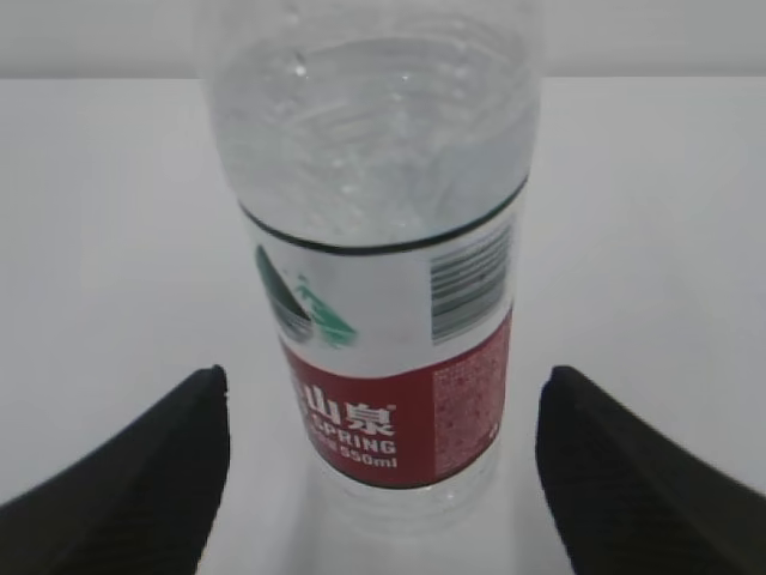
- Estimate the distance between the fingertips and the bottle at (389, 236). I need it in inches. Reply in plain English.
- The bottle at (389, 236) lies roughly 1.4 inches from the fingertips.
